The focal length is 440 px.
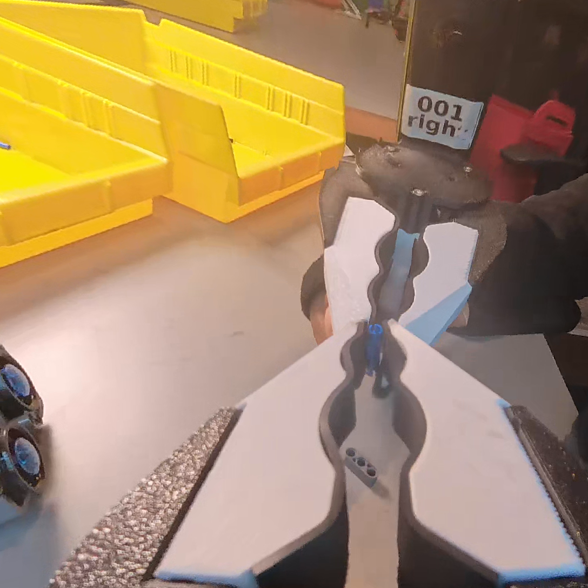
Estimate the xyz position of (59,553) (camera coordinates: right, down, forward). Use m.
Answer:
(-0.093, 0.108, 0.184)

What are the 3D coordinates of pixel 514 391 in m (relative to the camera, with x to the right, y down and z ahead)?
(0.164, 0.073, 0.290)

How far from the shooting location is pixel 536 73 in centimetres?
116.8

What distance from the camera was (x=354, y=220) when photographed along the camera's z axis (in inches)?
8.04

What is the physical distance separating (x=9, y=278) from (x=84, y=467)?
0.169m

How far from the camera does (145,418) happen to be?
0.246 metres

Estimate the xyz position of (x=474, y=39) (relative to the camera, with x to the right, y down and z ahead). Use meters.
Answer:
(0.080, -0.107, 0.197)

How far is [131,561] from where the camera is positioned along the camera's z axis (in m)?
0.065

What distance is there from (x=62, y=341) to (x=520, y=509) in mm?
285

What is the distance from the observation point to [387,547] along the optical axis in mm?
189

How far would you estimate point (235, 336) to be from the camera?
31.0cm

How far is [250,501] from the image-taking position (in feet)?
0.237

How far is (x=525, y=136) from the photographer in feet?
3.169

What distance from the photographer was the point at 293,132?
573 mm

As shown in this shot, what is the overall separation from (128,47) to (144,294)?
16.53 inches
